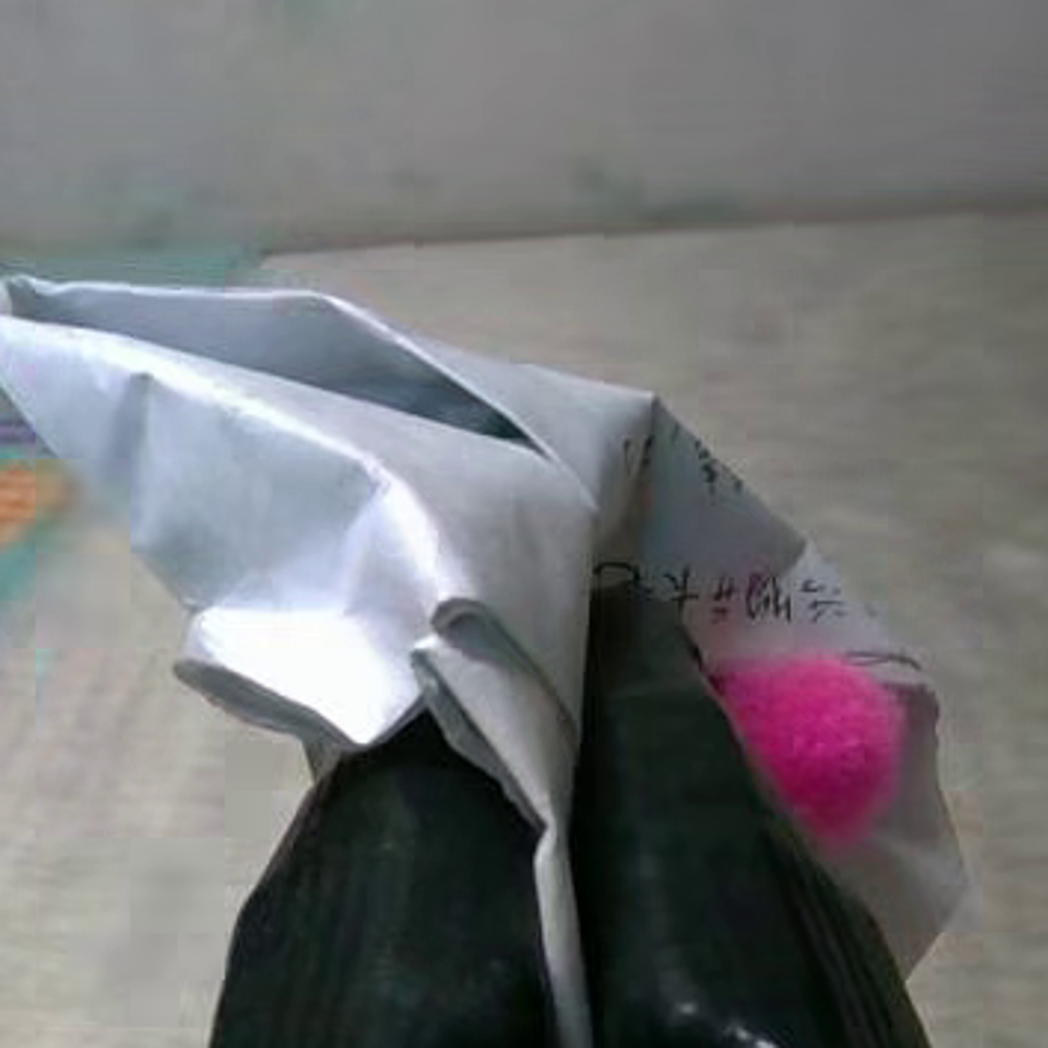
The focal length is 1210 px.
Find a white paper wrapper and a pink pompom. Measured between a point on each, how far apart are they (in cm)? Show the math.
White paper wrapper: at (386, 513), depth ≈ 7.2 cm
Pink pompom: at (818, 720), depth ≈ 10.7 cm
Offset across the image ≈ 4.1 cm
Depth offset = 10.7 - 7.2 = 3.5 cm
Straight-line distance = √(offset across the image² + depth offset²) = √(4.1² + 3.5²) = 5.4 cm
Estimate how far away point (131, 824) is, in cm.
61.1
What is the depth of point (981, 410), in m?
0.872
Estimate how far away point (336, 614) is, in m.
0.076
